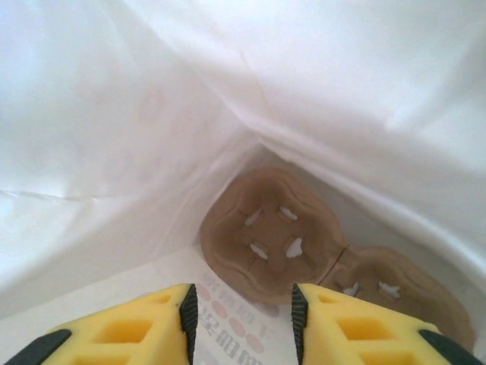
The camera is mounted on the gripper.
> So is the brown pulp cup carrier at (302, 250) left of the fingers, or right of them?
Right.
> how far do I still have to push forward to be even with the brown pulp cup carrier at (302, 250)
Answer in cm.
15.5 centimeters.
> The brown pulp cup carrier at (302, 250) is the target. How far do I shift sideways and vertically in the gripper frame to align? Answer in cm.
Right: 5.5 centimeters and down: 10.3 centimeters.
